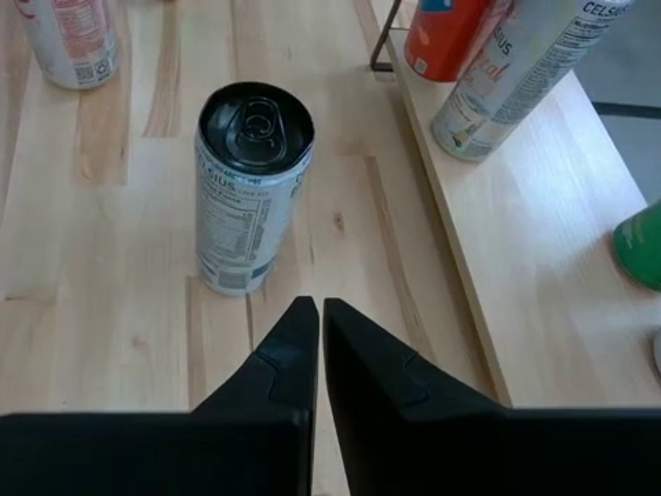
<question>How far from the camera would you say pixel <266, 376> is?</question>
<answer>about 6.6 cm</answer>
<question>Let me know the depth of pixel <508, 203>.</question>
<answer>about 37.7 cm</answer>
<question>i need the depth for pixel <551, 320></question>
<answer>about 33.6 cm</answer>
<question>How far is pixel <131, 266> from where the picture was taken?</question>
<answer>about 31.7 cm</answer>
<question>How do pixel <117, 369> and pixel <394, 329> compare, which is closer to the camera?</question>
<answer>pixel <117, 369></answer>
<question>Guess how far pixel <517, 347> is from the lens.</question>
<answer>about 31.9 cm</answer>
